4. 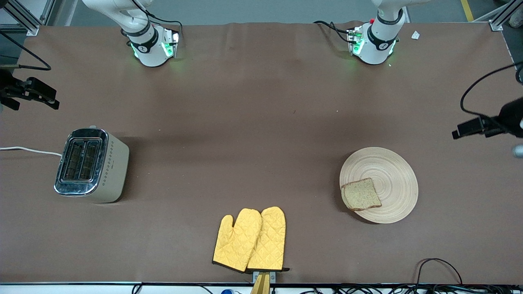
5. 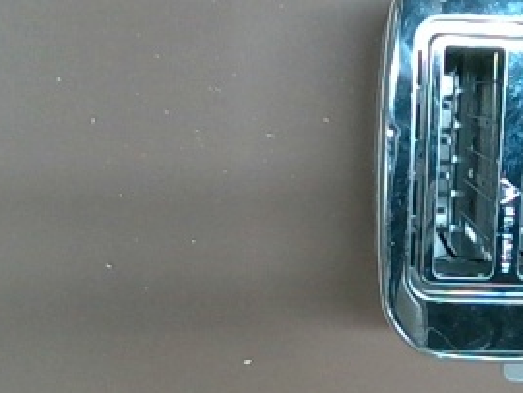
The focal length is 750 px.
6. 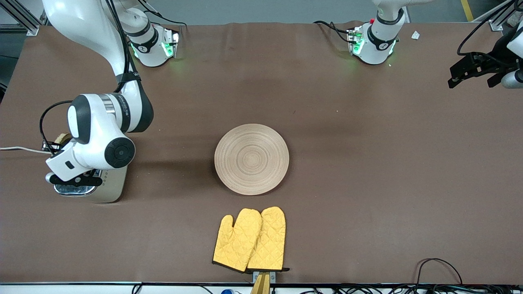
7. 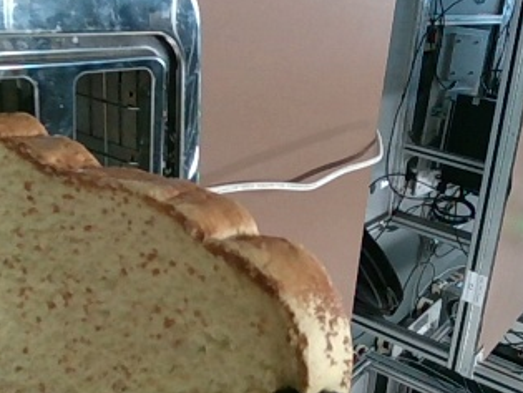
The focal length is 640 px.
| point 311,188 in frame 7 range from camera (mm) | 681 |
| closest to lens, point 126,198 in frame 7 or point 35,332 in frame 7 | point 126,198 in frame 7 |
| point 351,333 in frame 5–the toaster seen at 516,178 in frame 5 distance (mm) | 257 |
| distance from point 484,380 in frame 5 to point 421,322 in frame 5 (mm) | 223 |
